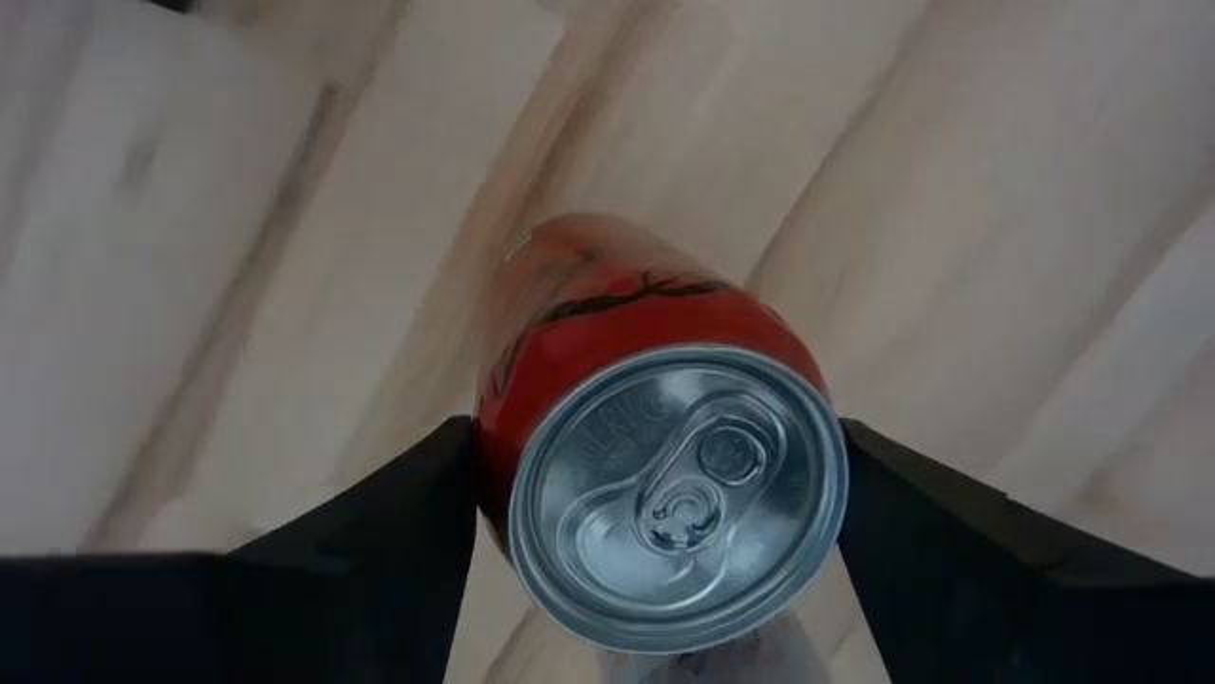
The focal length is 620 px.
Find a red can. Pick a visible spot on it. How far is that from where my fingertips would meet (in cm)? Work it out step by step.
Where the fingertips would meet: at (668, 455), depth ≈ 11.0 cm
Red can: at (655, 418), depth ≈ 8.6 cm
Forward = object depth − fingertip depth = 8.6 − 11.0 = -2.4 cm
Right of the fingertips ≈ -0.4 cm
Down from the fingertips ≈ -0.9 cm
Total distance = √(forward² + right² + down²) = √((-2.4)² + (-0.4)² + (-0.9)²) = 2.6 cm
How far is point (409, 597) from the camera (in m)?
0.062
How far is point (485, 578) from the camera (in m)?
0.241
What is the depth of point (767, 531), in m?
0.094
